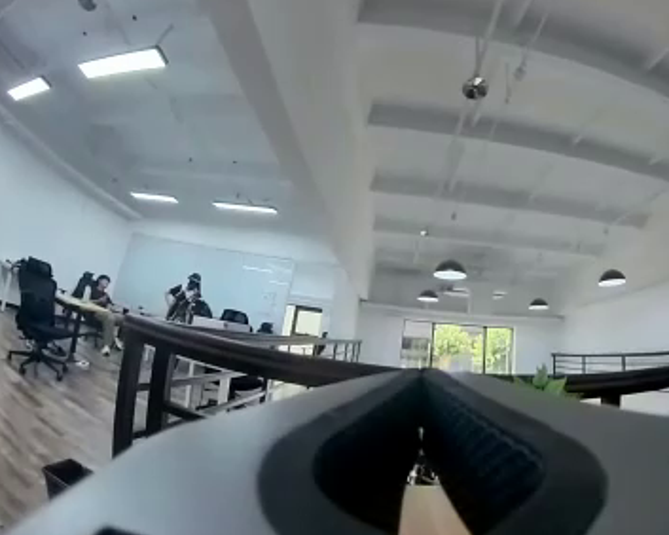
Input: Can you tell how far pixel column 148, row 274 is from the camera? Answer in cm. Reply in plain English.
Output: Somewhere near 562 cm.
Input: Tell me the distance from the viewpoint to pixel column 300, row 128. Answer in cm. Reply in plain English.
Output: I'd estimate 161 cm.
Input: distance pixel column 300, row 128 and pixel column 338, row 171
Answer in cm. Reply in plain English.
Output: About 109 cm, straight-line.
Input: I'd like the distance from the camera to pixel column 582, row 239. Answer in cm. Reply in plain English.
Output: Maybe 448 cm.
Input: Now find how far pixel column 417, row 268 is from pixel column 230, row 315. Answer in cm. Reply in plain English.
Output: Roughly 445 cm.
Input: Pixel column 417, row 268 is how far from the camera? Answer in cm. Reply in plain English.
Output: Maybe 645 cm.
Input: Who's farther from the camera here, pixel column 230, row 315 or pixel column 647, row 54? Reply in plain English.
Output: Pixel column 230, row 315 is further.
